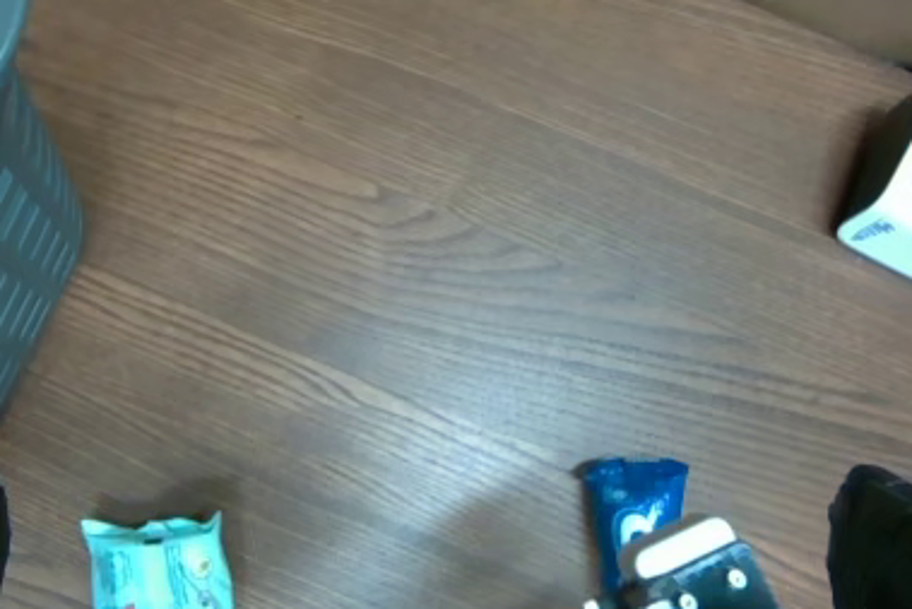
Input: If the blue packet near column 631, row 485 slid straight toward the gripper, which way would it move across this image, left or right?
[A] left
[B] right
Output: [A]
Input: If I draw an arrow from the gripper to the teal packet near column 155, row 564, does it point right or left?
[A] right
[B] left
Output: [B]
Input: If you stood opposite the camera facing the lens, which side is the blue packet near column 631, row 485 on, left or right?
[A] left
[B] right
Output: [A]
